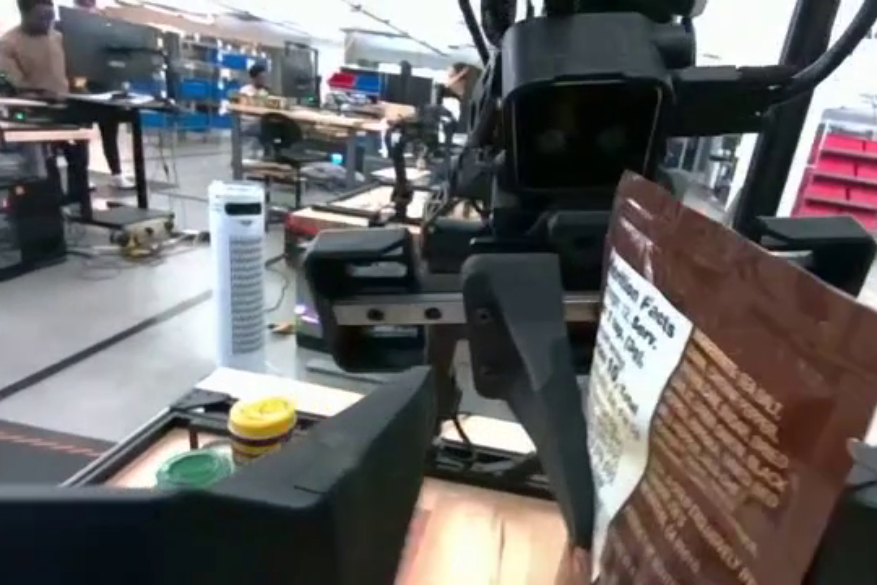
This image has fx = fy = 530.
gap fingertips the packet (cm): 4.4
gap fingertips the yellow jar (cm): 37.3
